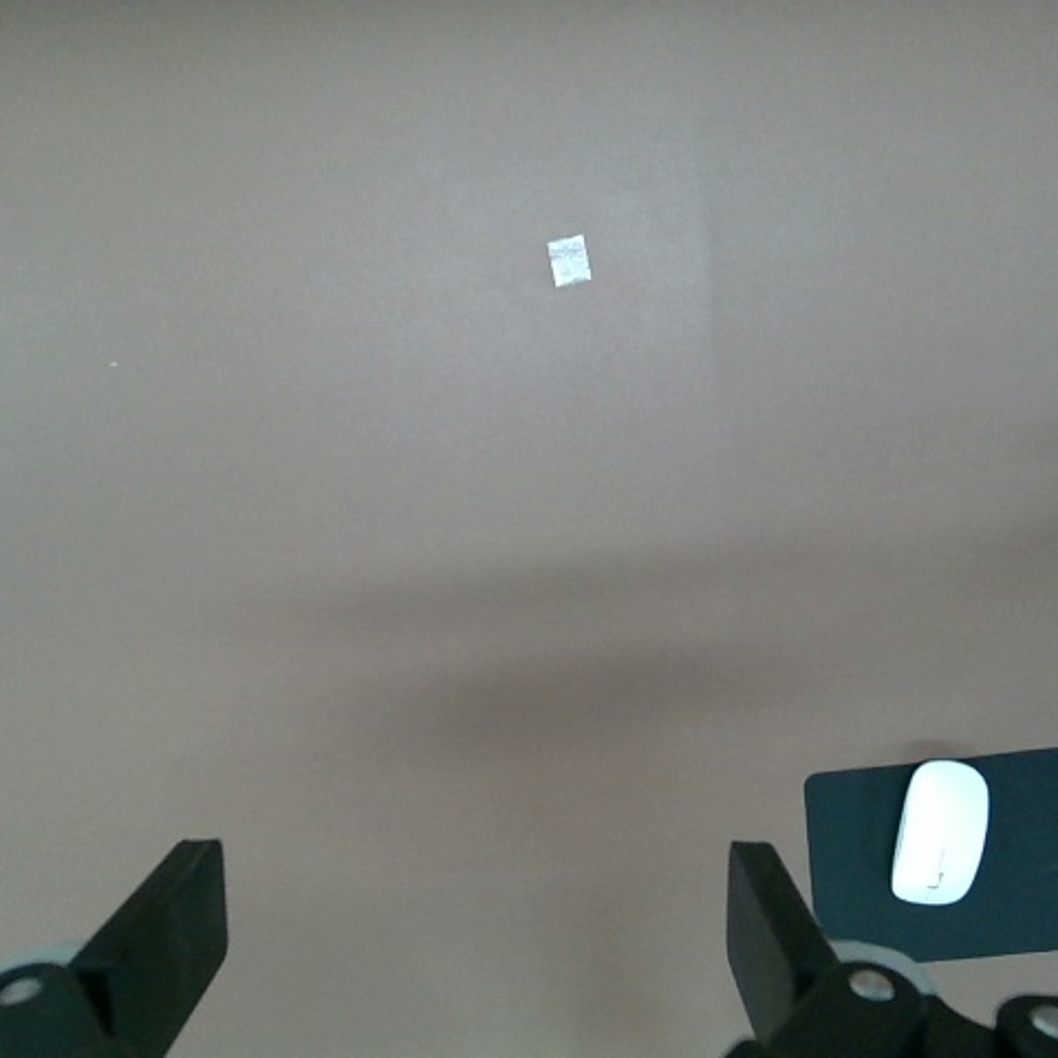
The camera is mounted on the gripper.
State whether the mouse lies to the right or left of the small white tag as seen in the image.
right
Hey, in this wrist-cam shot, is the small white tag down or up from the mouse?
up
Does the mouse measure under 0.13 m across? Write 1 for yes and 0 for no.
1
